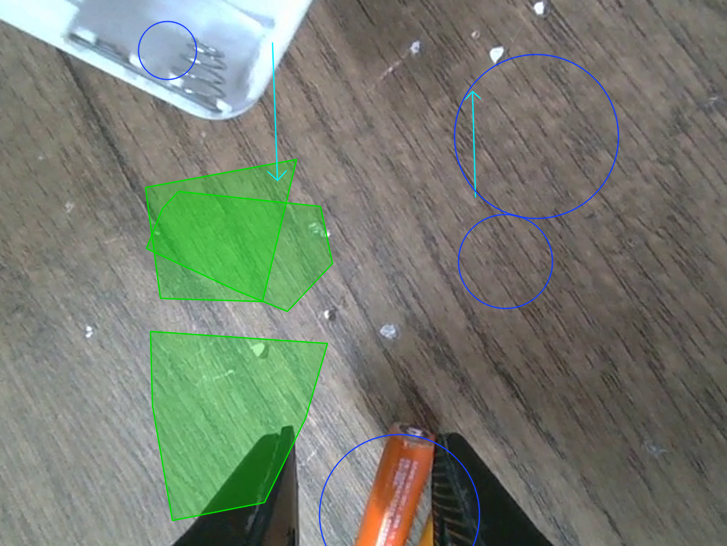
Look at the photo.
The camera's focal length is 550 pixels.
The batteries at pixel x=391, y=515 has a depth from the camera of 11 centimeters.
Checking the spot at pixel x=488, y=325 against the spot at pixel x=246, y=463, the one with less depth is the spot at pixel x=246, y=463.
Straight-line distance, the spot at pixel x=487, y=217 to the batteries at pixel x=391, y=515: 6 centimeters.
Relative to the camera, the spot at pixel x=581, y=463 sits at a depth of 11 centimeters.
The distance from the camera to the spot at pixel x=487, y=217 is 11 centimeters.
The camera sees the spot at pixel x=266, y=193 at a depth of 12 centimeters.
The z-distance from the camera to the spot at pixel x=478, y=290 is 11 centimeters.
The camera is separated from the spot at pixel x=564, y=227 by 11 centimeters.
